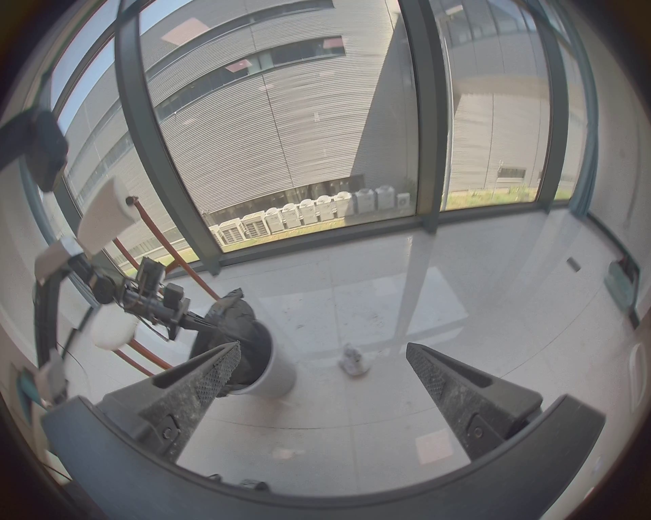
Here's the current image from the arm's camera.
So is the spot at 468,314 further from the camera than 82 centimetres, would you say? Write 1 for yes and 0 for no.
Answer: 0
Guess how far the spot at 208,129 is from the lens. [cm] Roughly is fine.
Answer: ~64 centimetres.
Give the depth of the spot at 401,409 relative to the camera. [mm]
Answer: ~358 millimetres.
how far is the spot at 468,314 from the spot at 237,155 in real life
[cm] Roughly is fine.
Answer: ~125 centimetres.
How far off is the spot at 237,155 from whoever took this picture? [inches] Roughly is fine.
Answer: ~30 inches.
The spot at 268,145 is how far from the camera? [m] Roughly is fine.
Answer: ~0.74 metres.
